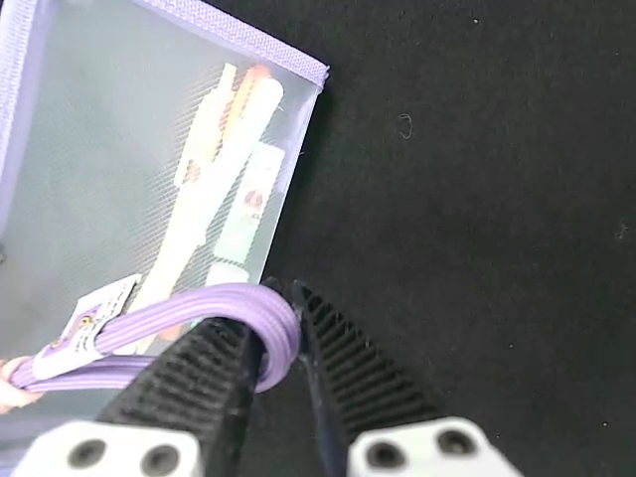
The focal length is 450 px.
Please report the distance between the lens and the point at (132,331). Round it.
The range from the camera to the point at (132,331) is 0.12 m.

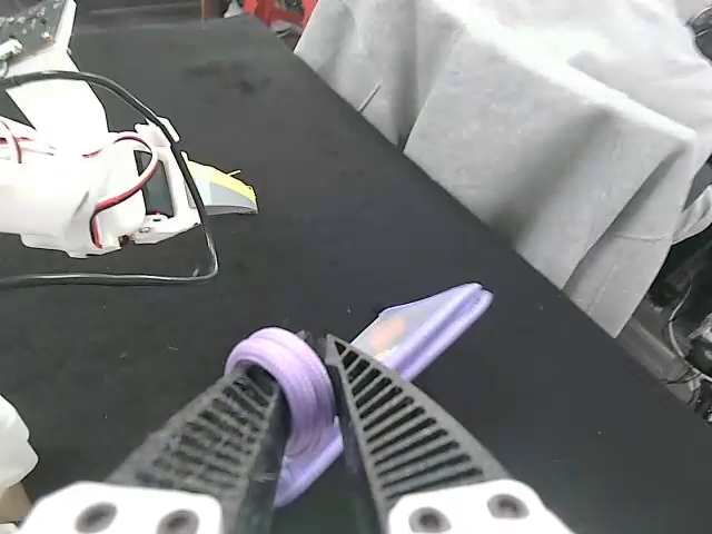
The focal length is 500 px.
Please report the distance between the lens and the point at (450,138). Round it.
The range from the camera to the point at (450,138) is 0.61 m.

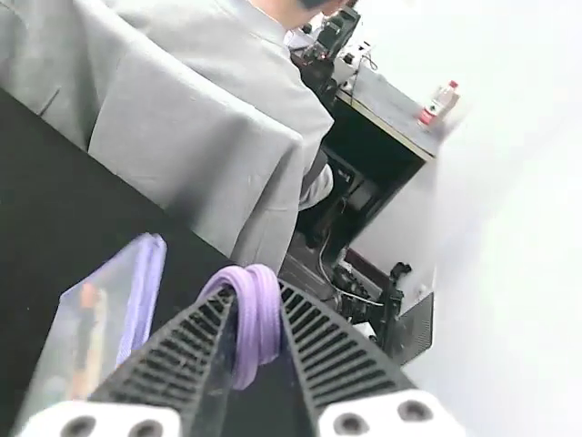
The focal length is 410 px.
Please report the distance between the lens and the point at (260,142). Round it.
The range from the camera to the point at (260,142) is 0.57 m.

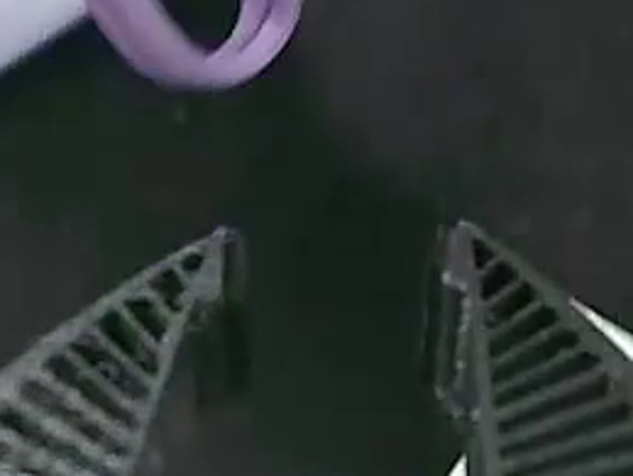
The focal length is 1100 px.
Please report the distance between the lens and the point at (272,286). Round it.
The range from the camera to the point at (272,286) is 0.24 m.

